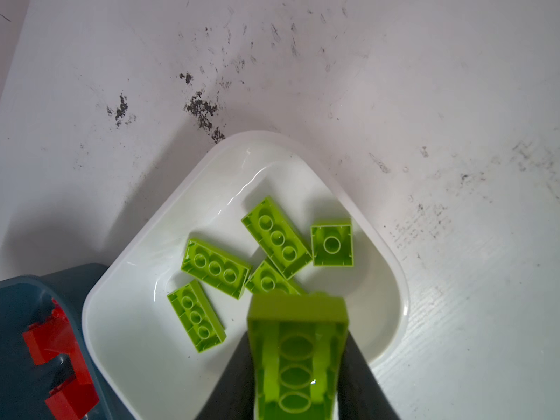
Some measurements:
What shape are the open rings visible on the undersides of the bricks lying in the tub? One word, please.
Round
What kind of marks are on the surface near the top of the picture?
Dark scuffs and specks
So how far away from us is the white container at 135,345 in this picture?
23.5 centimetres
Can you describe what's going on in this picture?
A dark gripper is holding a lime green toy brick above a white container with more green bricks in it. A dark blue container with red bricks sits at the lower left. Both containers rest on a pale, scuffed surface.
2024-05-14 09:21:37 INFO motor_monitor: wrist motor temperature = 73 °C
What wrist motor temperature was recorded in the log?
The log recorded a wrist motor temperature of 73 °C.
